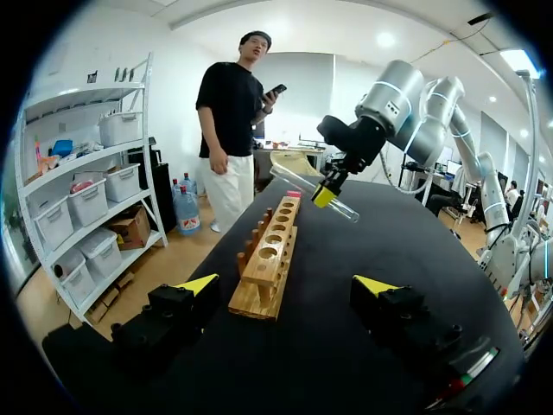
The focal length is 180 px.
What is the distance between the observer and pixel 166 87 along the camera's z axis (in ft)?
4.552

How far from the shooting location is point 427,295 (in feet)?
0.751

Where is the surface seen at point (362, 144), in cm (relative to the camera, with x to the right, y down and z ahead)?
(13.3, -11.5, 28.0)

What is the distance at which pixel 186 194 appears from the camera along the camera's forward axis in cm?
157.5

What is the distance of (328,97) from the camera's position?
2408mm

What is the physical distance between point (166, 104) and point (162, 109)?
9.5 centimetres

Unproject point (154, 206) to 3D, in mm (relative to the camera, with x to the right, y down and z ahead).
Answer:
(-1130, -44, 1281)

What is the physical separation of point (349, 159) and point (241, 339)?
0.322 meters

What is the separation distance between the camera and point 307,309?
0.761 feet

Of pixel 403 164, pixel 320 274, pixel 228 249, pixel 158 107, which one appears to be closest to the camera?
pixel 320 274

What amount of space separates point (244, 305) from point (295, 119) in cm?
293.7

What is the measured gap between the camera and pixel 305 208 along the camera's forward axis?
0.557m

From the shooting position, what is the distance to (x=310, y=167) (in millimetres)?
2011

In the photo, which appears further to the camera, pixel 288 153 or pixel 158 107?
pixel 288 153

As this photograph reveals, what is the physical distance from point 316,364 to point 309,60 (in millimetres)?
3330

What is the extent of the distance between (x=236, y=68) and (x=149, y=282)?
1559 mm

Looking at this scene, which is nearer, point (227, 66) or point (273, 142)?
point (227, 66)

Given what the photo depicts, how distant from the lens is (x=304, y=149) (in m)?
2.281

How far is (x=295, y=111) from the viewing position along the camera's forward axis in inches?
103.13

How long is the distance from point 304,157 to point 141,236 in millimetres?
1898

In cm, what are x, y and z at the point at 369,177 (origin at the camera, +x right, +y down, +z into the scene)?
(146.1, -58.2, 288.4)

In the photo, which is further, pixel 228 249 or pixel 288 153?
pixel 288 153

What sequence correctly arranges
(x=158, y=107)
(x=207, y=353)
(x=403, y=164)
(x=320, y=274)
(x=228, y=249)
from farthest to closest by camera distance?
(x=403, y=164) > (x=158, y=107) > (x=228, y=249) > (x=320, y=274) > (x=207, y=353)
